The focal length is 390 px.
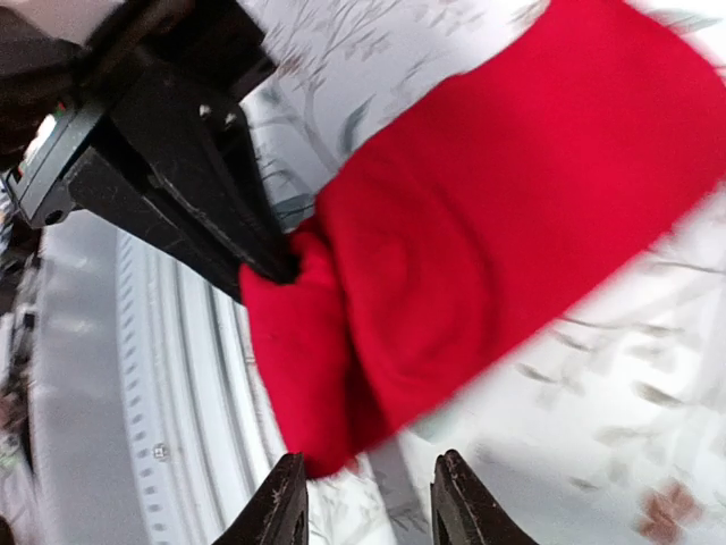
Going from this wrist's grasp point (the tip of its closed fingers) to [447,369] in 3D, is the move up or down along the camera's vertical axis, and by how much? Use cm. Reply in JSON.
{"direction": "up", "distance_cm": 2.6}

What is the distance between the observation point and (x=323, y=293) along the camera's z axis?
0.365 feet

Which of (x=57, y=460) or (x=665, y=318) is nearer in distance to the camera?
(x=665, y=318)

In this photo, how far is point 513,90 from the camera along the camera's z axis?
10.7 cm

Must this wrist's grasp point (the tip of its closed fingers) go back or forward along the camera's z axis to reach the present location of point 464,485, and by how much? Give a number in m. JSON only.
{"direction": "back", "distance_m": 0.021}

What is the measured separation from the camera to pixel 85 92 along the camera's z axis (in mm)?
82

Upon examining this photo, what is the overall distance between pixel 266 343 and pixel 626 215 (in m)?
0.104

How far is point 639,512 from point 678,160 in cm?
9.1

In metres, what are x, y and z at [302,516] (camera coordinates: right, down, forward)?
(-0.016, 0.063, 0.085)

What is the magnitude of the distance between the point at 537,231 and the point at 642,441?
0.062 meters

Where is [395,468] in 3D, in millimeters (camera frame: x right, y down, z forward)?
(9, 60, 107)

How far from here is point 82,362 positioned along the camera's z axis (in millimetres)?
279

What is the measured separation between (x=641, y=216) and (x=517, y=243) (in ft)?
0.114

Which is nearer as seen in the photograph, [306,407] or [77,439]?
[306,407]

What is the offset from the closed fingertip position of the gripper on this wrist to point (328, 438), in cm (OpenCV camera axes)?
(-1.1, -0.6, 0.5)

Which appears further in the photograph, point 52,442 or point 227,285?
point 52,442

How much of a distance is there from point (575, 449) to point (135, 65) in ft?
0.501

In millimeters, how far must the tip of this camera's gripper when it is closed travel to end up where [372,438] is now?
14

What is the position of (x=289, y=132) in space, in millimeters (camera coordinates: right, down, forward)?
(-36, -66, 176)

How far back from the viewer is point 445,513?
0.080m

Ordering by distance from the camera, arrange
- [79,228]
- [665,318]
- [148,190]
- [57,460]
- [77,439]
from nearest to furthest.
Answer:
[665,318], [148,190], [77,439], [57,460], [79,228]

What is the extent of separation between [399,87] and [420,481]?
142mm

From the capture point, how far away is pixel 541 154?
0.322ft

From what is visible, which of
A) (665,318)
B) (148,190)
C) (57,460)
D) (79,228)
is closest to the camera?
(665,318)

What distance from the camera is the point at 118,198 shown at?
0.094 metres

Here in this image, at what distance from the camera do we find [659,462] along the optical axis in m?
0.068

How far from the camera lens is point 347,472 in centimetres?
11.6
